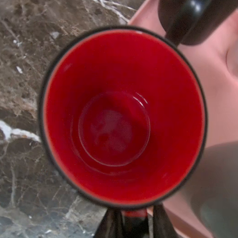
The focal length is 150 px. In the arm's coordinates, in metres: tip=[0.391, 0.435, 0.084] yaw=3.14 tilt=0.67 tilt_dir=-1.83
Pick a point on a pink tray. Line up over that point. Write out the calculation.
Pink tray: at (231, 89)
Spot straight below the gripper: (121, 189)
Error right in the picture ≈ 0.147 m
Error up in the picture ≈ 0.112 m
Picture right, in the arm's axes = (cos(yaw), sin(yaw)) = (cos(3.14), sin(3.14)) = (-1.000, 0.002)
Picture up, in the arm's axes = (-sin(yaw), cos(yaw)) = (-0.002, -1.000)
Move = error right * picture right + error up * picture up = 0.147 * (-1.000, 0.002) + 0.112 * (-0.002, -1.000) = (-0.147, -0.112) m
Goal = tip + move = (0.391, 0.435) + (-0.147, -0.112) = (0.244, 0.323) m
Length of the move = sqrt((-0.147)^2 + (-0.112)^2) = 0.185 m
Lined up before the move (within 0.02 m)? 0.185 >= 0.02, so no
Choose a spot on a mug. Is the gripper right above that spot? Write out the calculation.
Mug: at (117, 122)
Spot straight below the gripper: (121, 189)
Error right in the picture ≈ -0.007 m
Error up in the picture ≈ 0.058 m
Picture right, in the arm's axes = (cos(yaw), sin(yaw)) = (cos(3.14), sin(3.14)) = (-1.000, 0.002)
Picture up, in the arm's axes = (-sin(yaw), cos(yaw)) = (-0.002, -1.000)
Move = error right * picture right + error up * picture up = -0.007 * (-1.000, 0.002) + 0.058 * (-0.002, -1.000) = (0.007, -0.058) m
Goal = tip + move = (0.391, 0.435) + (0.007, -0.058) = (0.398, 0.377) m
Length of the move = sqrt(0.007^2 + (-0.058)^2) = 0.058 m
Lined up (within 0.02 m)? 0.058 >= 0.02, so no
